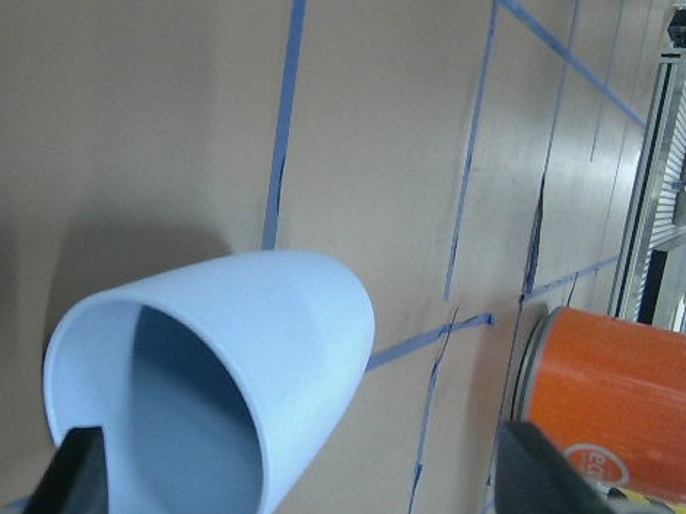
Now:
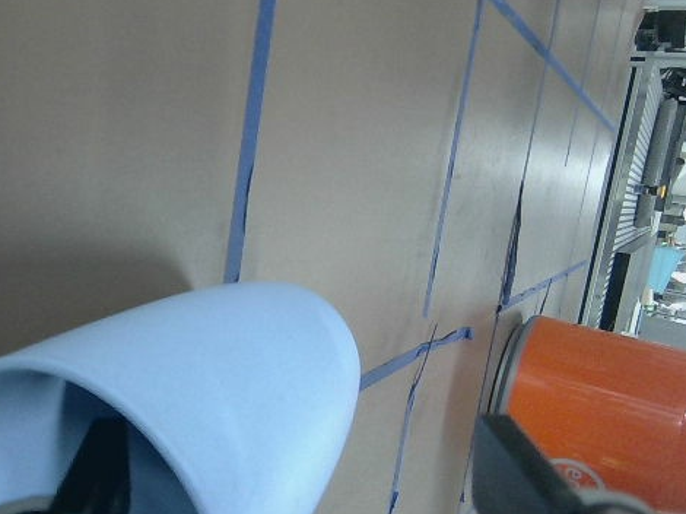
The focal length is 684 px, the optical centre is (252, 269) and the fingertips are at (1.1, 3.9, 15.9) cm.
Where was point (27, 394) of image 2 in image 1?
[110, 330]
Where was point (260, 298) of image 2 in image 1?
[292, 262]
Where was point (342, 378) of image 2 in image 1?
[357, 330]
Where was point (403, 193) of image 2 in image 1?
[422, 183]
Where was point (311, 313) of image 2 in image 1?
[332, 275]
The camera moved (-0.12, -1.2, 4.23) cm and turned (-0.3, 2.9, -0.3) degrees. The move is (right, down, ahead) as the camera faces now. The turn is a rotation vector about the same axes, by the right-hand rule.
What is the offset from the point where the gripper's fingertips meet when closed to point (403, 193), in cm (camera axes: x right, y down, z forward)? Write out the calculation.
Same point in image 1: (422, 183)
Lens distortion: small
Without the rotation = (422, 183) rotated by (0.3, -2.9, 0.3) degrees = (386, 181)
Parallax in x = 386 - 403 = -17 px
Pixels from centre = 386 - 252 = 134 px
Depth = (focal length × move right - pixels from centre × move ahead) / parallax = (684 × (-0.12) - 134 × 4.23) / (-17) = (-82.08 - 566.82) / (-17) = -648.9 / (-17) = 38.2 cm
Right of the camera = (x - centre x) × depth / focal length = (403 - 252) × 38.2 / 684 = 8.4 cm
Down from the camera = (y - centre y) × depth / focal length = (193 - 269) × 38.2 / 684 = -4.2 cm
Offset = (right, down, depth) - fingertips = (8.4, -4.2, 38.2) - (1.1, 3.9, 15.9) = (7.3, -8.1, 22.3) cm
Would the fingertips close on that exact spot? no
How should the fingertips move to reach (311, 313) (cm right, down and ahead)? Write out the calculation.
Same point in image 1: (332, 275)
Lens distortion: small
Without the rotation = (332, 275) rotated by (0.3, -2.9, 0.3) degrees = (297, 272)
Parallax in y = 272 - 313 = -41 px
Pixels from centre = 272 - 269 = 3 px
Depth = (focal length × move down - pixels from centre × move ahead) / parallax = (684 × (-1.2) - 3 × 4.23) / (-41) = (-820.8 - 12.69) / (-41) = -833.49 / (-41) = 20.3 cm
Right of the camera = (x - centre x) × depth / focal length = (311 - 252) × 20.3 / 684 = 1.8 cm
Down from the camera = (y - centre y) × depth / focal length = (313 - 269) × 20.3 / 684 = 1.3 cm
Offset = (right, down, depth) - fingertips = (1.8, 1.3, 20.3) - (1.1, 3.9, 15.9) = (0.7, -2.6, 4.4) cm
Would the fingertips close on that exact spot? no
